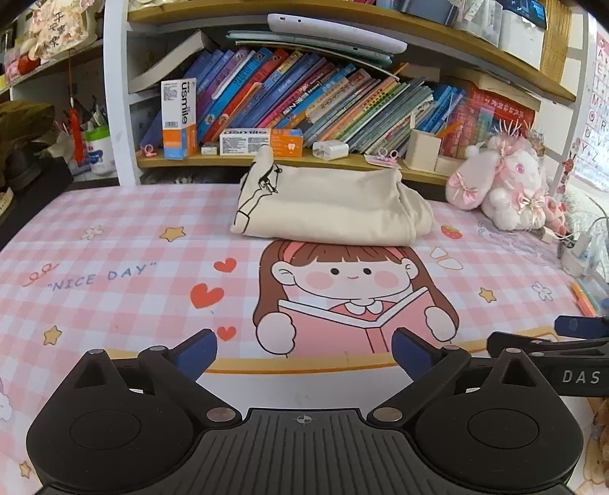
Operator: Check which of the bookshelf @ 305,159 and the pink checked mat @ 114,289 is farther from the camera.
Robot: the bookshelf
Operator: does the spot at pixel 407,224 exceed 80 centimetres in distance from the camera
Reply YES or NO.
Robot: NO
Operator: Is the gap between the camera and the spot at pixel 106,147 smaller than 23 centimetres? Reply YES or NO.
Robot: NO
Operator: Please tell me the depth of the cream garment @ 327,208 as seen from the camera. Measure in cm.
Robot: approx. 33.0 centimetres
Operator: If you measured from the camera, would the spot at pixel 251,336 or the spot at pixel 544,233 be closer?
Robot: the spot at pixel 251,336
Operator: The spot at pixel 157,187 — depth? Measure in cm.
Robot: approx. 44.4 centimetres
